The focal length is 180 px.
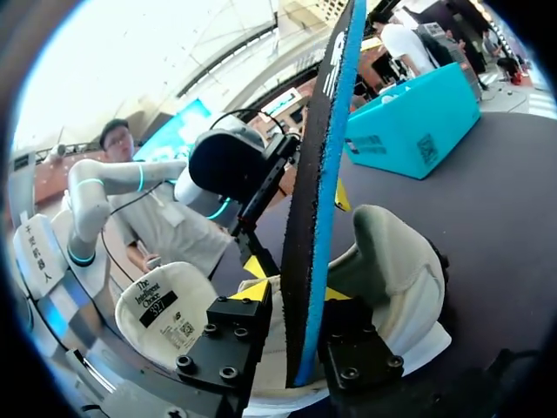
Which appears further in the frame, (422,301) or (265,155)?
(265,155)

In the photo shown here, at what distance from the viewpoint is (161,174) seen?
0.547m

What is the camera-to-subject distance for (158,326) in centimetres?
8.6

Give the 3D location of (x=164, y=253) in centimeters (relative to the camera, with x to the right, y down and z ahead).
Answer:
(-59.1, 18.5, 69.5)

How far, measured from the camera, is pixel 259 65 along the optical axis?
459.9 centimetres

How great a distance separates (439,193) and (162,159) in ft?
5.532

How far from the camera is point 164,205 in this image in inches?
28.72

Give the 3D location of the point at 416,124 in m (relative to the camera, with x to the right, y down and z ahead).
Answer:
(0.201, -0.144, 0.216)

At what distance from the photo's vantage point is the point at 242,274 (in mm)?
458

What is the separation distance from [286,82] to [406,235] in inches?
292.93

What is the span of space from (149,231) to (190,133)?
0.956 metres

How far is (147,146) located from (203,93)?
491.6 cm

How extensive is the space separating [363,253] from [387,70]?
6.672m

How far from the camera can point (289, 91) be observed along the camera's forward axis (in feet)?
18.951

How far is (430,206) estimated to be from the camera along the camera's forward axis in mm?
198

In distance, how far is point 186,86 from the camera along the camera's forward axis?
3826mm

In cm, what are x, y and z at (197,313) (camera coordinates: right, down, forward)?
(-7.0, 7.5, 11.1)

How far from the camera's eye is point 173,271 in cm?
10.7

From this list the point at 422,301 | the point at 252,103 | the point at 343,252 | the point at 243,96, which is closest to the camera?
the point at 422,301

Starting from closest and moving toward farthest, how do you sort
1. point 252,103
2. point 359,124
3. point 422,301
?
point 422,301, point 359,124, point 252,103

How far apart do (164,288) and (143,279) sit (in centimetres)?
1.7

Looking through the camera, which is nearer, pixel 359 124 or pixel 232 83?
pixel 359 124
